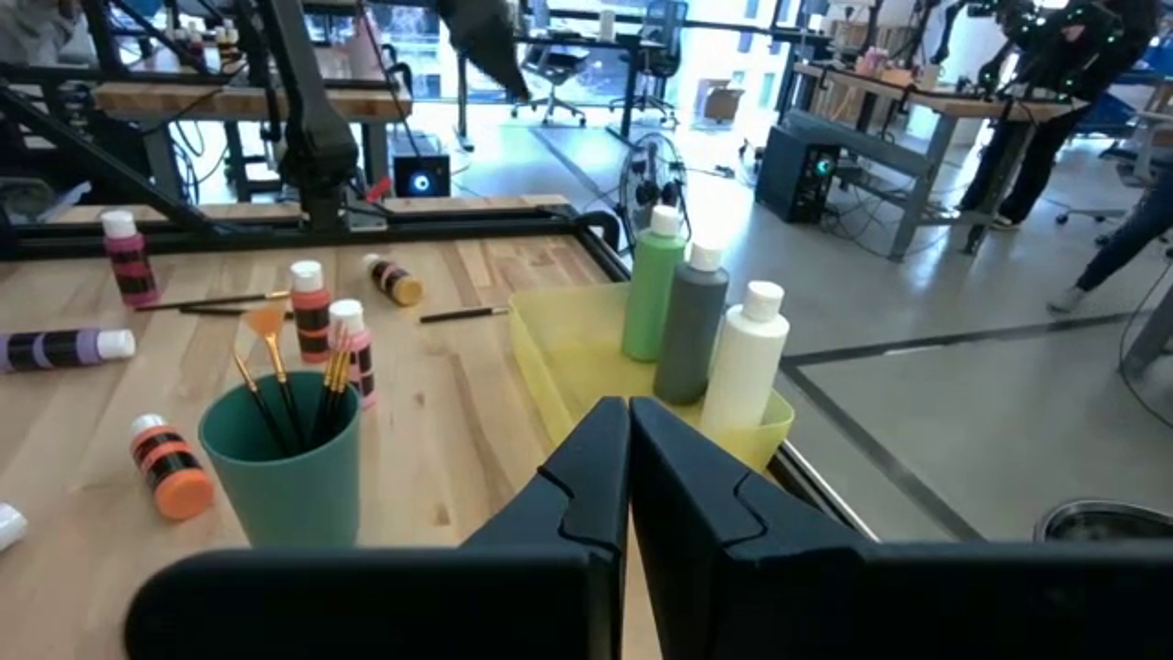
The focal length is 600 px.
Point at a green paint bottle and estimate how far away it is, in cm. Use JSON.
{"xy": [662, 244], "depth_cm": 58.2}
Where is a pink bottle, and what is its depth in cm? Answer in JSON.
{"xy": [123, 239], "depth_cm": 61.6}
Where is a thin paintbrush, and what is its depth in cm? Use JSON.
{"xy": [250, 384], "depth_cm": 35.9}
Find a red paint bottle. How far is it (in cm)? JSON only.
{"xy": [306, 292], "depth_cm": 55.4}
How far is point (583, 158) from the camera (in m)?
4.22
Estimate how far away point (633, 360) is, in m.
0.65
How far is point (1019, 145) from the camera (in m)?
3.11
